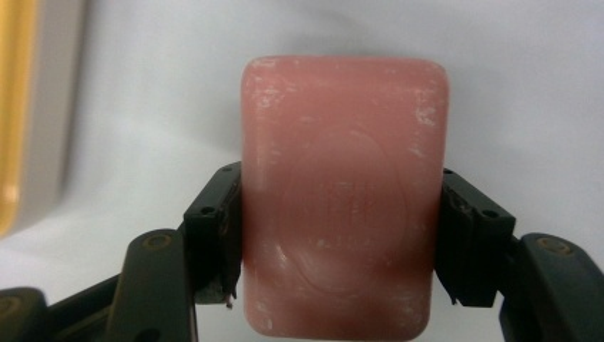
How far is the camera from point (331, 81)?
0.067 m

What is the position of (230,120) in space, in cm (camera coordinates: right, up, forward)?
(-3.0, 2.1, 13.2)

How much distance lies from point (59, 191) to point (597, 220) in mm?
241

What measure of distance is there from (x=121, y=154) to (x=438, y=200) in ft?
0.420

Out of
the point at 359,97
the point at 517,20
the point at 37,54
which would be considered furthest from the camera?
the point at 517,20

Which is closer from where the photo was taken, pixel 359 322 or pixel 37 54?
pixel 359 322

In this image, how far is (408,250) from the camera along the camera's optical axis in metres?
0.072

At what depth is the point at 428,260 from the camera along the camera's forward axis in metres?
0.075

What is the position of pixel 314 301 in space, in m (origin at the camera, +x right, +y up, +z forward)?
(0.003, -0.031, 0.073)

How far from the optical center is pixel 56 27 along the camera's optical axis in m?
0.102

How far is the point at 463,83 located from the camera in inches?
5.08

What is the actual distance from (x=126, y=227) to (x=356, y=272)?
0.117 m

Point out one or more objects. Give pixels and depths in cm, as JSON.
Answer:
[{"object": "pink soap", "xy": [342, 193], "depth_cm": 6.9}]

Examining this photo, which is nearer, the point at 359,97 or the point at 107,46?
the point at 359,97

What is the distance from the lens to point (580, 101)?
0.130m

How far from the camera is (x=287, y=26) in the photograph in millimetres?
126

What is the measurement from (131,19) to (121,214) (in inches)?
3.31

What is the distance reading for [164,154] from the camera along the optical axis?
0.135 metres
